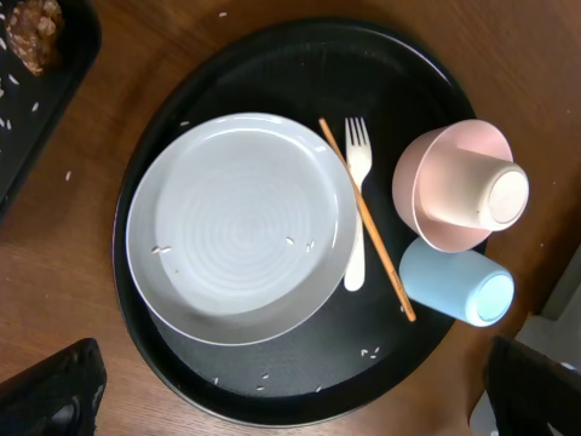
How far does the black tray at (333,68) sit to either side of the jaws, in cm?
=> right: 2.8 cm
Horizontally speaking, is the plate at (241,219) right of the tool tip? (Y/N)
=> N
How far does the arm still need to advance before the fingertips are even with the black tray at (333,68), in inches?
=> about 10.8 in
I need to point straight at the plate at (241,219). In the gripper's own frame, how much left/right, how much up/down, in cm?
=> left: 4.7 cm, down: 7.0 cm
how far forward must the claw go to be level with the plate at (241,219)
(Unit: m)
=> about 0.218 m
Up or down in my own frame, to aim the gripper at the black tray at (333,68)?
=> up
